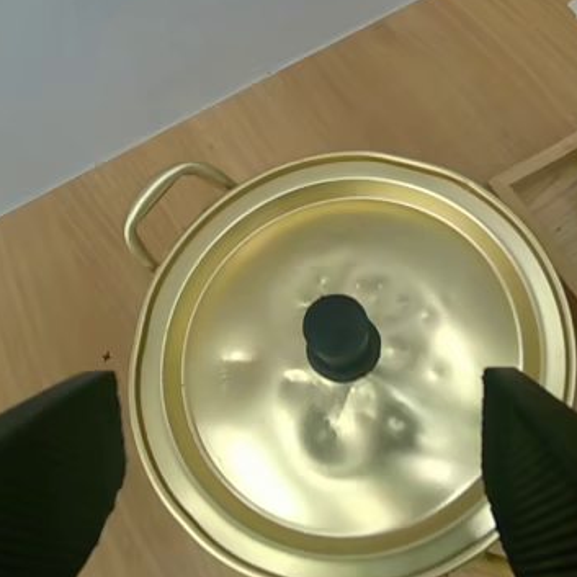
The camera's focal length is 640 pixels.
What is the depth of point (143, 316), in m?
0.25
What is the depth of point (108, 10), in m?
0.31
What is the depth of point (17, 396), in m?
0.33
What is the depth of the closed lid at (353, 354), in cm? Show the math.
Real span: about 16.9 cm
Edge pixels: (235, 569), (454, 173)
Apparent span = sqrt((454 - 235)^2 + (569 - 173)^2) = 453 px
Distance = focal length * real span / apparent span = 640 * 16.9 / 453 = 23.9 cm
